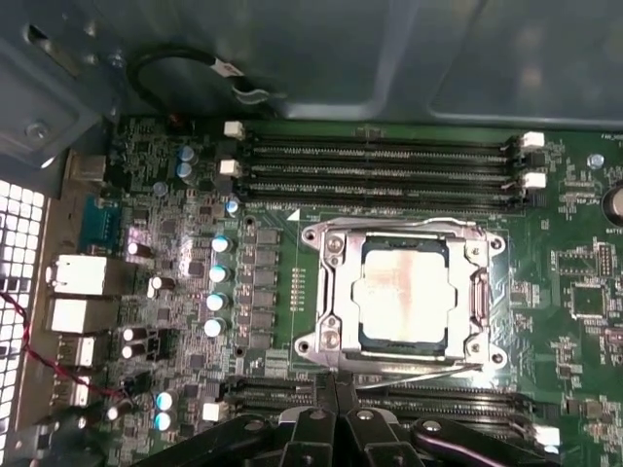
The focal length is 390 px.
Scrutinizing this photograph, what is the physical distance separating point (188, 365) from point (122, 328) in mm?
40

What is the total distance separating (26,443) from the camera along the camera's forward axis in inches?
6.44

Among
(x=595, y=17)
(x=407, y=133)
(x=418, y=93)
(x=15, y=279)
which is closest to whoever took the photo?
(x=595, y=17)

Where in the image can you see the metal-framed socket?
(332, 293)

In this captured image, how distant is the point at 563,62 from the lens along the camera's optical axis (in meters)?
0.153

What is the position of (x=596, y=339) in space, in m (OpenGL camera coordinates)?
(0.141, -0.050, -0.188)

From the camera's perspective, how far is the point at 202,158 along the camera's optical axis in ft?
0.690

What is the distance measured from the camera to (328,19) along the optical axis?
0.455 feet

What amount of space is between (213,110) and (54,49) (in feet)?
0.275

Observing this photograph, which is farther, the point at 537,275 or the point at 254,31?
the point at 537,275

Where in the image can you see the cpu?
(404, 293)

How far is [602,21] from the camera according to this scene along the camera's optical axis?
5.14 inches

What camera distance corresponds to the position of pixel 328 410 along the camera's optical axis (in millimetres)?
111

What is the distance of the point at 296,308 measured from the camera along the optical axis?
0.196 metres

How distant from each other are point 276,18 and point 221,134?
84 millimetres

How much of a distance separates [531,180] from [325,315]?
0.118m

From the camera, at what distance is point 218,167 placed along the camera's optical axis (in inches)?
8.03

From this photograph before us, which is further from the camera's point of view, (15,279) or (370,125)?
(370,125)

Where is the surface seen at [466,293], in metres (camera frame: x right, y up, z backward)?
(0.076, -0.027, -0.187)
